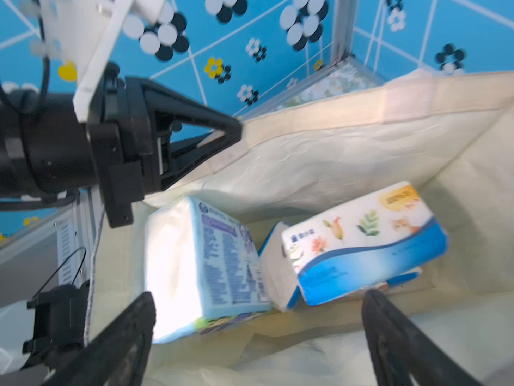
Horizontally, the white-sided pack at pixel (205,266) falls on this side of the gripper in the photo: left
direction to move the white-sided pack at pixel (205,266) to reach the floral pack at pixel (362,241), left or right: right
